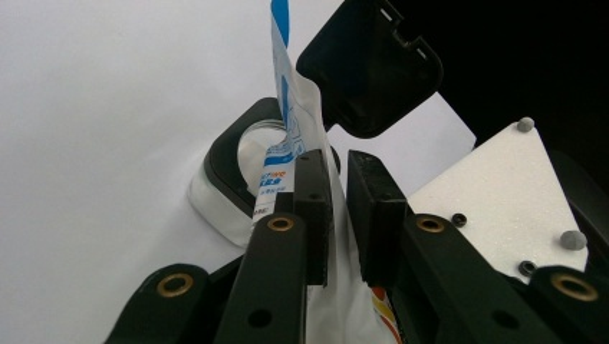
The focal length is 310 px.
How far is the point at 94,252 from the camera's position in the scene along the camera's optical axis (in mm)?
198

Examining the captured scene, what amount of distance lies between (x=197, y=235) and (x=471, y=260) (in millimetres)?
206

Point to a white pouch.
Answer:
(287, 154)

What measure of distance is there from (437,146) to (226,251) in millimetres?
308

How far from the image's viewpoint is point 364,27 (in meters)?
0.175

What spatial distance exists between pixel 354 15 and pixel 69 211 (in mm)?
213

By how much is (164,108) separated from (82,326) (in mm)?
160

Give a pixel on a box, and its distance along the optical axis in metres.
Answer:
(230, 168), 0.175 metres

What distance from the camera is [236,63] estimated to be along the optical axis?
0.992ft

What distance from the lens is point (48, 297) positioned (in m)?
0.180

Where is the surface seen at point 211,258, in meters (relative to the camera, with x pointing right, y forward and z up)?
(-0.069, 0.231, -0.064)

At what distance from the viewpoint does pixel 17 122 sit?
0.661 ft

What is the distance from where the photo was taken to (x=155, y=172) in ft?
0.763

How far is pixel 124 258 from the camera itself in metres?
0.205

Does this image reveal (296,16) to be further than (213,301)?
Yes

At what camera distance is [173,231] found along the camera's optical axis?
0.737 ft

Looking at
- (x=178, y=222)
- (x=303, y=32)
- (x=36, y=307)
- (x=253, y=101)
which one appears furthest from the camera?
(x=303, y=32)

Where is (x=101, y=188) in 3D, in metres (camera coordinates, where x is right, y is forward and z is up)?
(-0.139, 0.212, -0.011)

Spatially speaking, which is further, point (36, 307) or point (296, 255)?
point (36, 307)
